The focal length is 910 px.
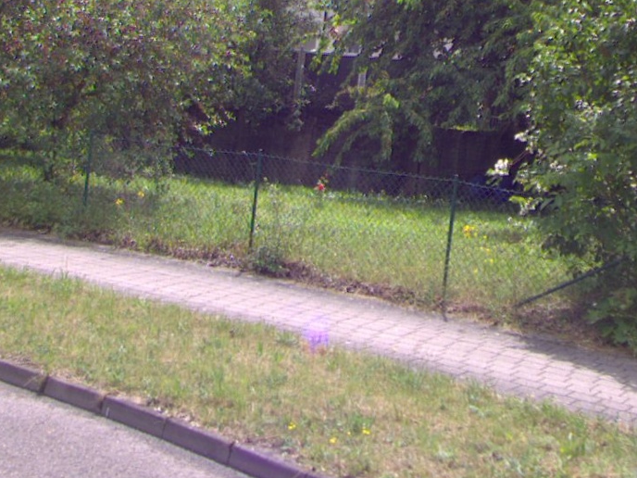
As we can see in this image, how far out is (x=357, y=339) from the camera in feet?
24.0

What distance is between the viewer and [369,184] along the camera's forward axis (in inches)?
991

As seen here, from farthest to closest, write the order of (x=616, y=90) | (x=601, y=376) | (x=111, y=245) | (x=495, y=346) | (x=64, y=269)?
(x=111, y=245) → (x=64, y=269) → (x=616, y=90) → (x=495, y=346) → (x=601, y=376)

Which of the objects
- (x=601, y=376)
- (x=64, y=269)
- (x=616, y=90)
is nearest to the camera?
(x=601, y=376)

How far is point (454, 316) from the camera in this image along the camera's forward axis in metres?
8.99

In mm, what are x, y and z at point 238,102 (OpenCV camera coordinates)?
(-2370, -3902, 26750)

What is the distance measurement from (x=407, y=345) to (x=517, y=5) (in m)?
11.1

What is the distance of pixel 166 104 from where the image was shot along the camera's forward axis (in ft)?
45.8

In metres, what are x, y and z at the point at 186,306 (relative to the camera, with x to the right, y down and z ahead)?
(-1.10, 0.53, 7.58)

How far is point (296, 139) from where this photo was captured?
25.9 m

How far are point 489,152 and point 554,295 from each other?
49.7ft

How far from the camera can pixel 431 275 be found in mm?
9588

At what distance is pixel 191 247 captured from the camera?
1082cm

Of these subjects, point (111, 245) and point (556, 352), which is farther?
point (111, 245)

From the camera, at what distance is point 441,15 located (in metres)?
17.6

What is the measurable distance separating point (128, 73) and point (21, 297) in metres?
6.22

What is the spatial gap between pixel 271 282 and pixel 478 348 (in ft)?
9.21

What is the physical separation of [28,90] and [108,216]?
1.89m

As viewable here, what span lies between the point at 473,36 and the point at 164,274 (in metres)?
14.5

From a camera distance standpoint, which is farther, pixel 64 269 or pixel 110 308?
pixel 64 269

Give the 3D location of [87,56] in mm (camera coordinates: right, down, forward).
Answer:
(-3092, -2343, 12042)

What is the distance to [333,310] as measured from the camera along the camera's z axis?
844 cm

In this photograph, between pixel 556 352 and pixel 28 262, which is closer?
pixel 556 352
